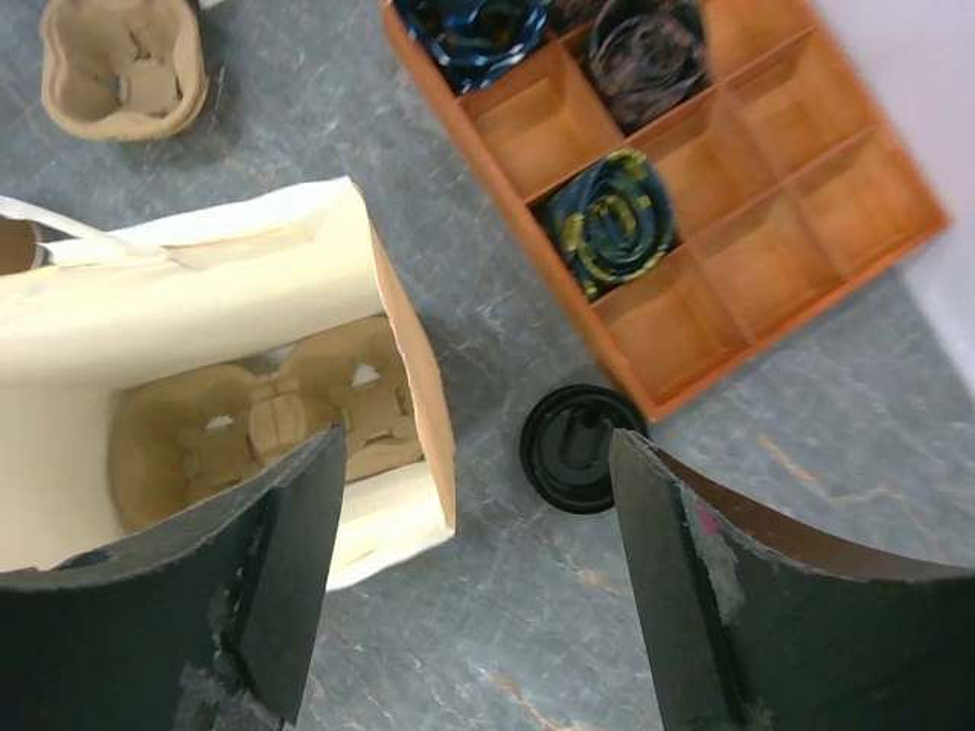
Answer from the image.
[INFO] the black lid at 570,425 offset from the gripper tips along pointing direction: 16.2 cm
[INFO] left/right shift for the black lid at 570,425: 6.4 cm to the right
